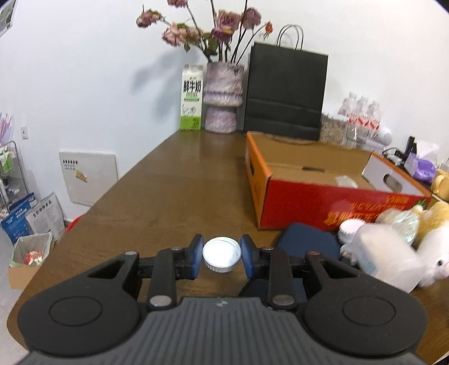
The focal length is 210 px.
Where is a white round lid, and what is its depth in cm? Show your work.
Location: (222, 255)
Edge pixels: (222, 236), (222, 273)
Size in pixels = 273 − 236 = 37 px
Real size ≈ 2.5 cm
Distance = focal length × real size / size in pixels = 210 × 2.5 / 37 = 14.2 cm
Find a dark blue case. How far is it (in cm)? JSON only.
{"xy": [309, 244], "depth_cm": 19.9}
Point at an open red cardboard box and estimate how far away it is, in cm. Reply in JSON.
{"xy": [323, 194], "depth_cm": 23.1}
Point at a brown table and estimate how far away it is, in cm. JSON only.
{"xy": [174, 196], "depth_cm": 32.2}
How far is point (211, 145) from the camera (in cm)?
56.7
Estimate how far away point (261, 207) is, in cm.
25.4
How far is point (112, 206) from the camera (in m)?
0.285
